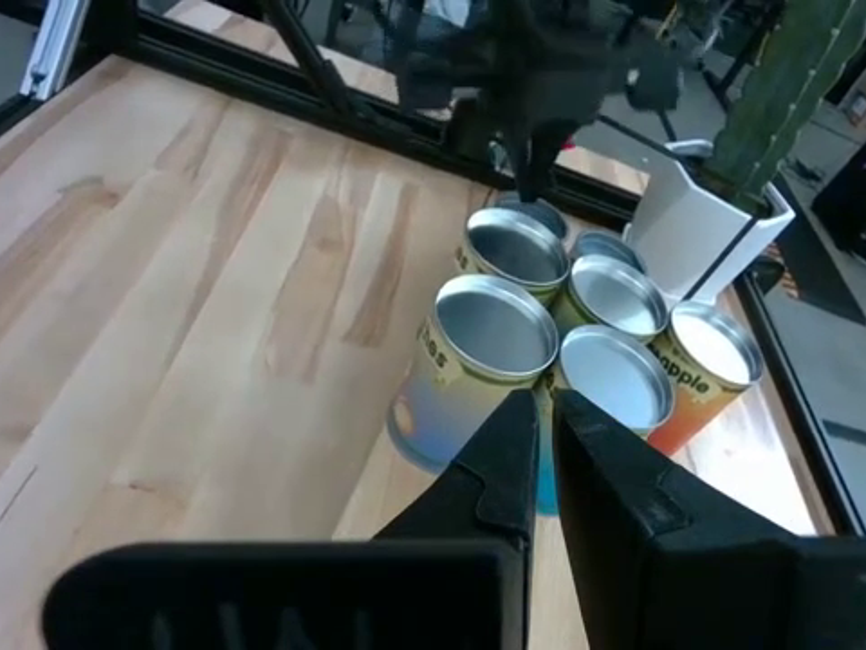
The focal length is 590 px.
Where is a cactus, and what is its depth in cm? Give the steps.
Position in the image: (818, 35)
Edges: (751, 73), (816, 107)
Size in pixels = √((816 - 751)² + (107 - 73)²) = 73 px
Actual size ≈ 6.1 cm
Depth = focal length · actual size / size in pixels = 590 · 6.1 / 73 = 49.3 cm
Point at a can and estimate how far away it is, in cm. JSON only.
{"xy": [486, 336], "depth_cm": 28.9}
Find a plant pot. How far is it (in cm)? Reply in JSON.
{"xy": [686, 224], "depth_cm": 54.6}
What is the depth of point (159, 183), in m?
0.467
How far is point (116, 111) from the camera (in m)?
0.506
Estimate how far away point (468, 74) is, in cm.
34.7
